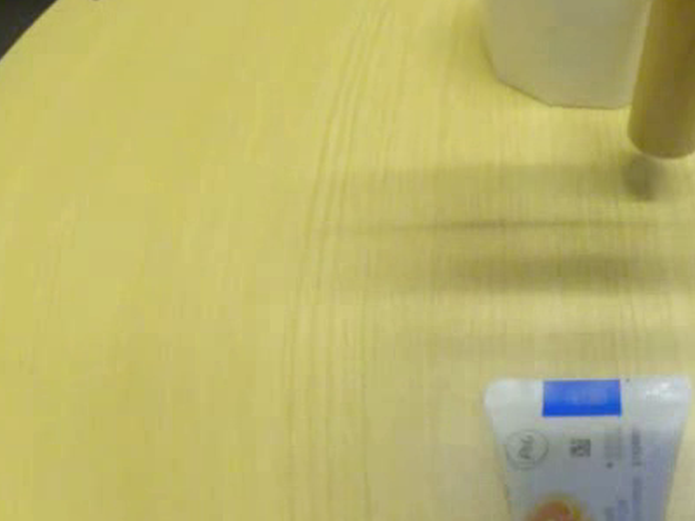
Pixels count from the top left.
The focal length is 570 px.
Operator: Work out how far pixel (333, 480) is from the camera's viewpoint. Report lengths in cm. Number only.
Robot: 14.2
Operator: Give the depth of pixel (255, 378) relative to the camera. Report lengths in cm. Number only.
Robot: 16.4
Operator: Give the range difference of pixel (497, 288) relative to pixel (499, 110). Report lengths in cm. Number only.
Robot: -2.8
